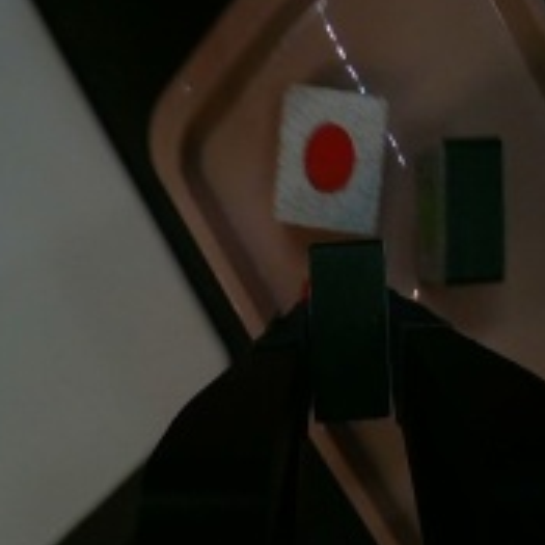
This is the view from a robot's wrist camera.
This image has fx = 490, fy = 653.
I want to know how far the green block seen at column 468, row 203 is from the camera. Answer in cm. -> 16.1 centimetres
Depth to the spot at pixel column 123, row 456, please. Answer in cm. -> 20.7 centimetres
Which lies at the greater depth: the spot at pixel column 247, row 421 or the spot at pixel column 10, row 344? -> the spot at pixel column 10, row 344
